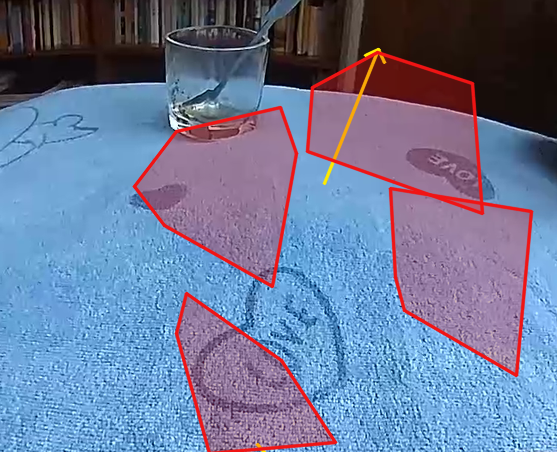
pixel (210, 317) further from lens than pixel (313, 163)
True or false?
False.
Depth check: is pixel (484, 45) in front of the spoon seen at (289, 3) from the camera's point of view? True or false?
False.
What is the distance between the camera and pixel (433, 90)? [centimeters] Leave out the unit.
179.2
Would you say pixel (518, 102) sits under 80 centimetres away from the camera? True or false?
False.
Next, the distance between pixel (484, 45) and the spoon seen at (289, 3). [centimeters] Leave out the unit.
160.1
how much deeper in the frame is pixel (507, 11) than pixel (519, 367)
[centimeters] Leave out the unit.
139.5
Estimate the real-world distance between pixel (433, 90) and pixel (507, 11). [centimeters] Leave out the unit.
40.8
